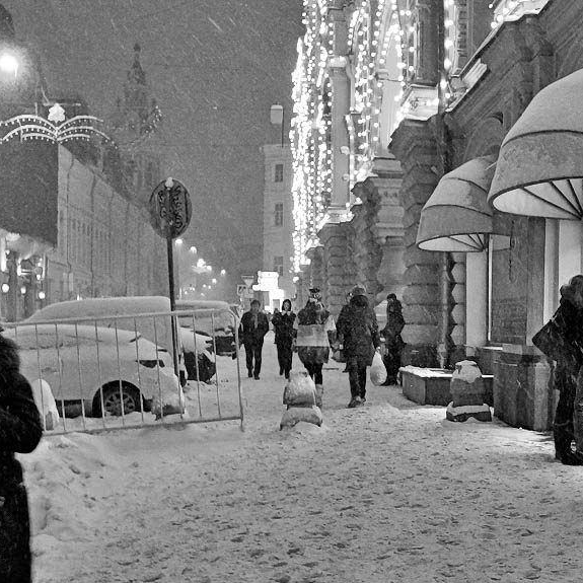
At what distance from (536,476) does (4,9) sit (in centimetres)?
4491

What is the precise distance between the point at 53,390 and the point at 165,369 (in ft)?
5.04

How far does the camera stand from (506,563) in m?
4.75

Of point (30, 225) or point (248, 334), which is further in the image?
point (30, 225)

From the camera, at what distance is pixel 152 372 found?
9754 mm

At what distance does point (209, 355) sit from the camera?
17275 millimetres

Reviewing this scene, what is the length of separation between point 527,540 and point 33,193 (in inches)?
1657

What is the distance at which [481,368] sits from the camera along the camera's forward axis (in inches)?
528

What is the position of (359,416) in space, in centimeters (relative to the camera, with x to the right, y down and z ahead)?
(103, 191, 1193)

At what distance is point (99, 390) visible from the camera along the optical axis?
9.60 m

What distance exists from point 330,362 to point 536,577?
23.3 m

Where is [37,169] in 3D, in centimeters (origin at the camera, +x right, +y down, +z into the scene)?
(-1421, -673, 4418)

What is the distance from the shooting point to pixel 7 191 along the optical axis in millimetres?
39317

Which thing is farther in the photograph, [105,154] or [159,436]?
[105,154]

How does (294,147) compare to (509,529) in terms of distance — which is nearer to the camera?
(509,529)

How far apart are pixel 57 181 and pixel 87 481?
1761 inches

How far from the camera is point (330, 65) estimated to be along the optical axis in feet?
118

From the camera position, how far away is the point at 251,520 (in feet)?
19.5

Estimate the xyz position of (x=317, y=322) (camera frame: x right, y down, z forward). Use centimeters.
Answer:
(45, 56, 1371)

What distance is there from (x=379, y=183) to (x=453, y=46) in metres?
6.26

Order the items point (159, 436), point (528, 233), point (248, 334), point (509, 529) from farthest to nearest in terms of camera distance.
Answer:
point (248, 334), point (528, 233), point (159, 436), point (509, 529)

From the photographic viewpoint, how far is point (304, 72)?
168 ft

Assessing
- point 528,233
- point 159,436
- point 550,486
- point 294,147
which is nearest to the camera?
point 550,486
